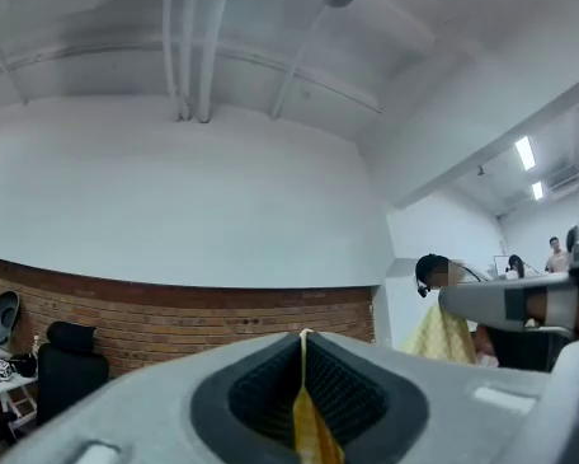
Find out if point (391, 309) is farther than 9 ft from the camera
Nope
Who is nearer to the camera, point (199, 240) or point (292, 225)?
Point (199, 240)
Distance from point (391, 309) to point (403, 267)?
About 1.3 ft
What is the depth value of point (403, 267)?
About 5.1 ft
